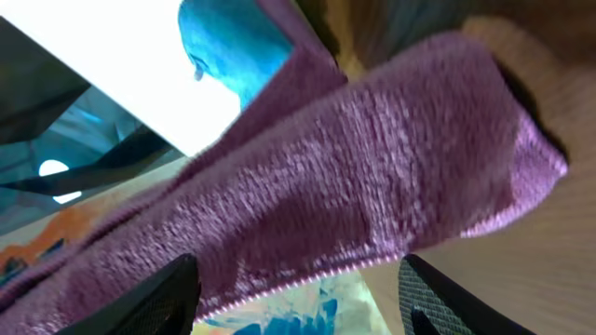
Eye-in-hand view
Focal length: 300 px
What left-right shift would put the TCP in line with the cloth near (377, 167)? A rough figure will do. Answer: 3cm to the right
Along the approach axis only, how far from the fingertips to the cloth? A rough figure will do. Answer: 3cm
